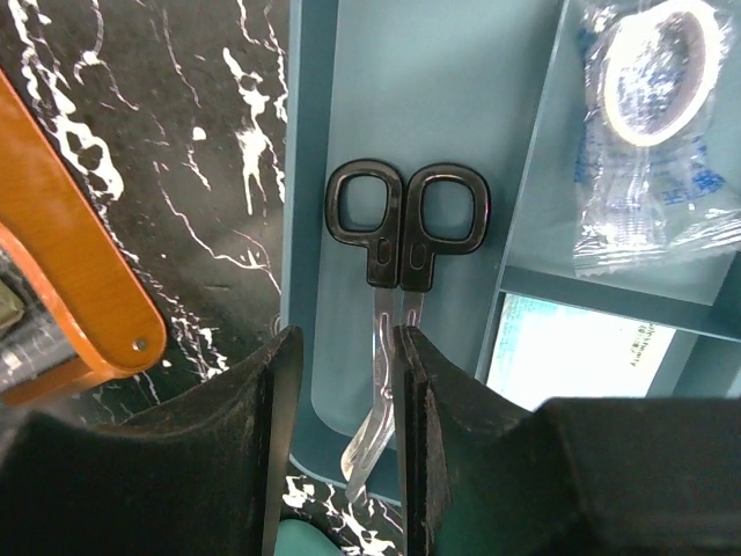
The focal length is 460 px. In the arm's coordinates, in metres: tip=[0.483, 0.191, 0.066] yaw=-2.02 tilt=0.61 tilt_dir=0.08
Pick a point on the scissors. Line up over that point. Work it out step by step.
Scissors: pixel (402, 249)
Where the gripper would land: (380, 293)
Offset right in the picture ≈ 0.009 m
Offset up in the picture ≈ 0.019 m
Picture right, in the arm's axes = (cos(yaw), sin(yaw)) = (cos(-2.02), sin(-2.02)) = (-0.434, -0.901)
Picture up, in the arm's axes = (-sin(yaw), cos(yaw)) = (0.901, -0.434)
Move = offset right × picture right + offset up × picture up = 0.009 × (-0.434, -0.901) + 0.019 × (0.901, -0.434) = (0.013, -0.016) m
Target = tip + move = (0.483, 0.191) + (0.013, -0.016) = (0.496, 0.175) m
Length of the move = √(0.013² + (-0.016)²) = 0.021 m
Already lined up (within 0.02 m)? 0.021 ≥ 0.02, so no
